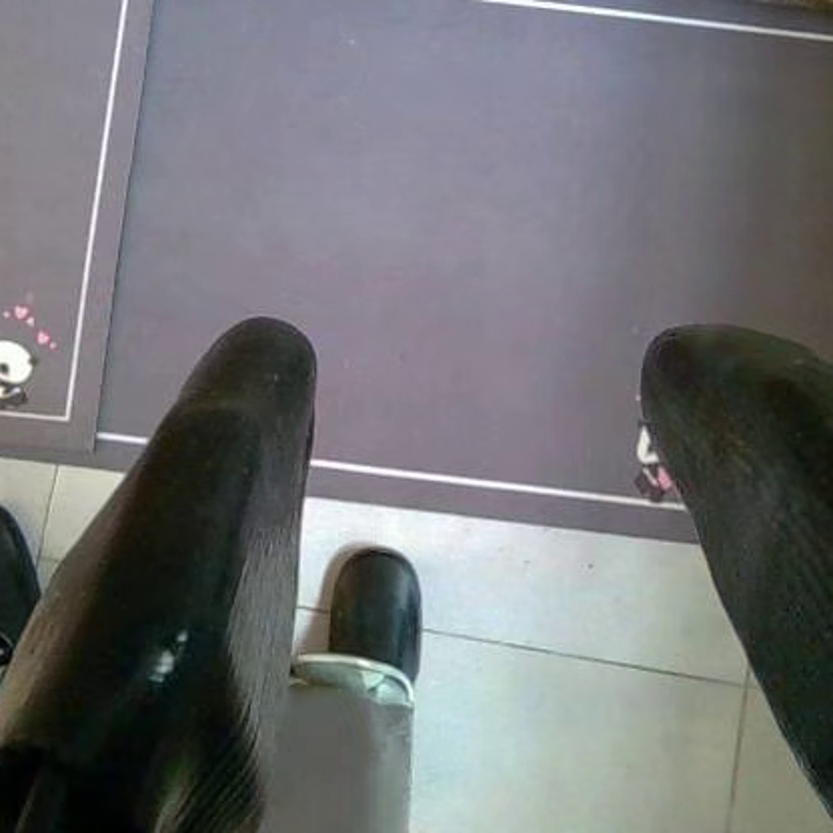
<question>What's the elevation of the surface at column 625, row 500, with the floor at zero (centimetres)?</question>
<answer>0.0 cm</answer>
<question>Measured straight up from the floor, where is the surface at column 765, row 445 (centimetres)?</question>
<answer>57.5 cm</answer>
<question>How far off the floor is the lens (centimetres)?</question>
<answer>64.8 cm</answer>
